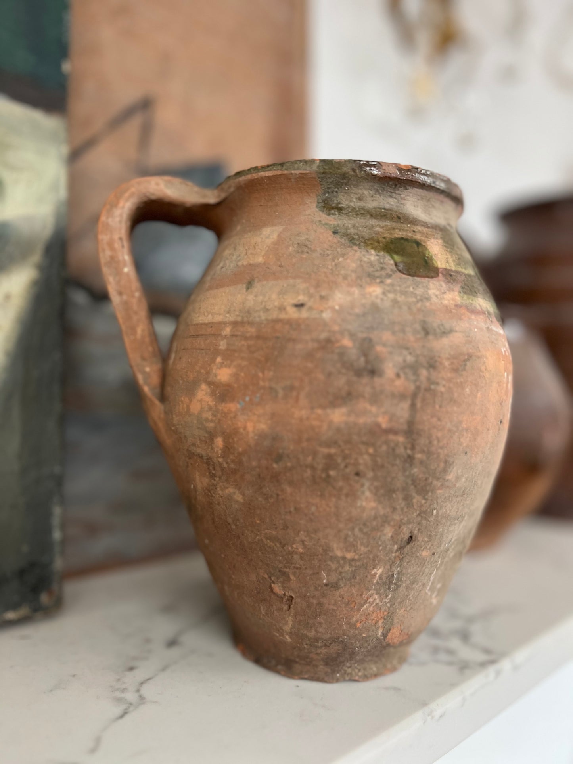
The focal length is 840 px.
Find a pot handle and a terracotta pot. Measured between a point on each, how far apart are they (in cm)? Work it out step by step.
Pot handle: pixel (125, 272), depth ~ 43.6 cm
Terracotta pot: pixel (324, 400), depth ~ 36.8 cm
Offset in the image plane ~ 11.9 cm
Depth offset = 43.6 - 36.8 = 6.8 cm
Distance = sqrt(offset in the image plane**2 + depth offset**2) = sqrt(11.9**2 + 6.8**2) = 13.7 cm
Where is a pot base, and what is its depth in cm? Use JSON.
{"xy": [329, 669], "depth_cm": 41.2}
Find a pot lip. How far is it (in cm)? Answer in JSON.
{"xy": [358, 170], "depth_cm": 39.7}
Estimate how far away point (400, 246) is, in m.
0.394
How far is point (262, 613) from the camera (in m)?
0.409
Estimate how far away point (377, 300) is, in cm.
37.8
